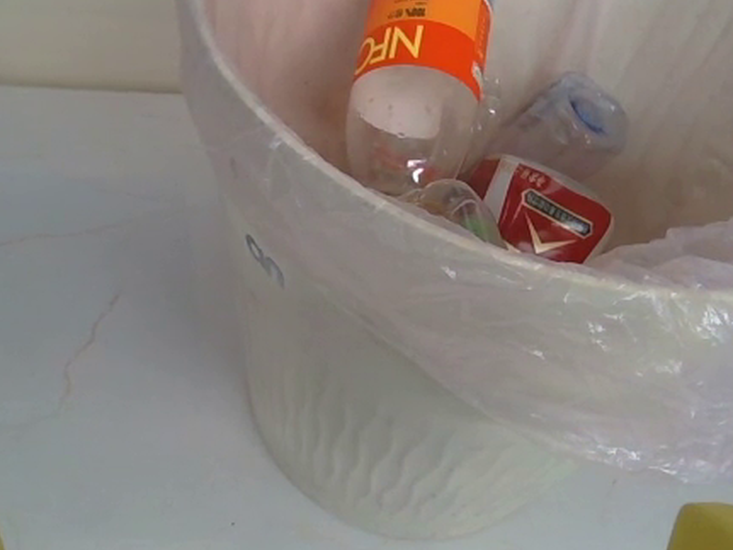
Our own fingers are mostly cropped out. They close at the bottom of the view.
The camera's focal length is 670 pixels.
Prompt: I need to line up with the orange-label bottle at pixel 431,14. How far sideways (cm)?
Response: 4.2 cm to the right.

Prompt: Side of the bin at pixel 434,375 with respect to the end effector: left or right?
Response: Right, judging by the image.

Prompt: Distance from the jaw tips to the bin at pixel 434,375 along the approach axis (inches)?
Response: Around 3.4 in forward.

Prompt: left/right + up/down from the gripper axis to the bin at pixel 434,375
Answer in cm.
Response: Move 2.8 cm to the right and 2.8 cm down.

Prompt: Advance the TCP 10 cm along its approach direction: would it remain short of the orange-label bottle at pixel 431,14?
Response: yes

